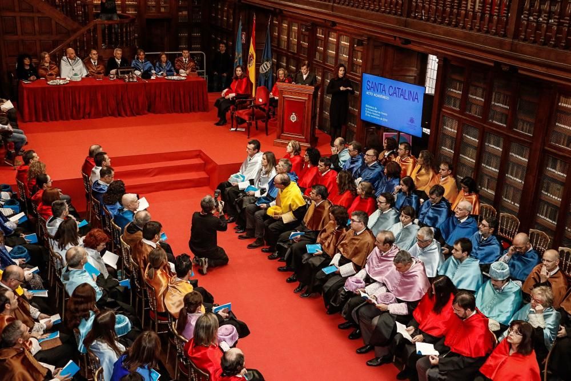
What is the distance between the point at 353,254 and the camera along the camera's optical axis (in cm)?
794

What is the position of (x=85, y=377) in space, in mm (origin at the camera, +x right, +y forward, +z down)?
(-2070, 6352, 1937)

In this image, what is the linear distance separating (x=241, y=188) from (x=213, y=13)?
10606mm

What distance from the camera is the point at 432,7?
31.0ft

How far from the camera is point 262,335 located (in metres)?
7.64

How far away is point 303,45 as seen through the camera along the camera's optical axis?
14.7 metres

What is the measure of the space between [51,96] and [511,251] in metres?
10.9

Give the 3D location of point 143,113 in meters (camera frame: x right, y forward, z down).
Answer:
(-3.52, 15.20, -1.89)

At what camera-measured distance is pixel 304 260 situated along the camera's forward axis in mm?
8422

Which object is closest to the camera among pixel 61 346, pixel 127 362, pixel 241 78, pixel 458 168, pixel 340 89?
pixel 127 362

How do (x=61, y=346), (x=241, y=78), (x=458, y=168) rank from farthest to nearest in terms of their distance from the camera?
(x=241, y=78)
(x=458, y=168)
(x=61, y=346)

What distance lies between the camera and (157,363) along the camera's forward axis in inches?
235

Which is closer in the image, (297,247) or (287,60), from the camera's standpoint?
(297,247)

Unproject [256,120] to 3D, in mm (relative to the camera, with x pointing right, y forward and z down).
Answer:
(-651, 13875, -1587)

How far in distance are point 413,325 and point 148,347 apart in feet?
10.1

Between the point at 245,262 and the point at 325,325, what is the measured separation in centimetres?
200

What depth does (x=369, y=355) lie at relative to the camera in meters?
7.31

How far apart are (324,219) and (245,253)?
5.11 ft

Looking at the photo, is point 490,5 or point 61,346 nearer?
point 61,346

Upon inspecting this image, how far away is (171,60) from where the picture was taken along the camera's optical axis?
747 inches

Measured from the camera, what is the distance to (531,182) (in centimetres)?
866

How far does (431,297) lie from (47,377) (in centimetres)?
400
